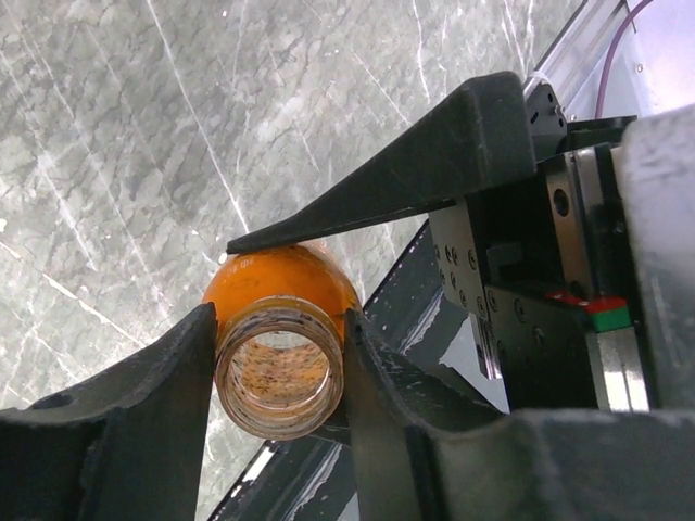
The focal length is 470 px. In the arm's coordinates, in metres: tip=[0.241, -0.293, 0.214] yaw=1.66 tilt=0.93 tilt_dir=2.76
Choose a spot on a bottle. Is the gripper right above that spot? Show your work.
Bottle: pixel (279, 292)
Spot straight below the gripper: (283, 318)
Offset right in the image: about 0.002 m
Offset up in the image: about 0.008 m
Image right, in the arm's axes = (cos(yaw), sin(yaw)) = (cos(1.66), sin(1.66)) = (-0.089, 0.996)
Image up, in the arm's axes = (-sin(yaw), cos(yaw)) = (-0.996, -0.089)
Move = offset right * image right + offset up * image up = 0.002 * (-0.089, 0.996) + 0.008 * (-0.996, -0.089) = (-0.008, 0.001) m
Target = tip + move = (0.241, -0.293) + (-0.008, 0.001) = (0.233, -0.292) m
Distance to move = sqrt((-0.008)^2 + 0.001^2) = 0.008 m
Lined up (within 0.02 m)? 0.008 < 0.02, so yes
